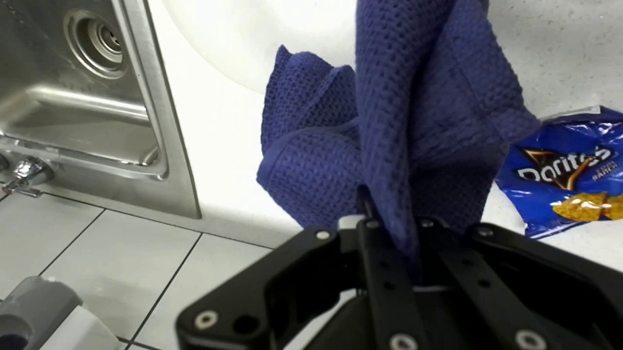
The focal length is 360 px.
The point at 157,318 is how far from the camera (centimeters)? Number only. 52.3
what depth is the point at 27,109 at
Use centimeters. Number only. 66.6
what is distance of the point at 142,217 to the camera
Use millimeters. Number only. 656
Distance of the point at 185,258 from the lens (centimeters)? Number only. 59.7
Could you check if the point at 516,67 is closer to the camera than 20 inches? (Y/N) Y
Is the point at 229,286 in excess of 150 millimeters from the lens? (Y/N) N
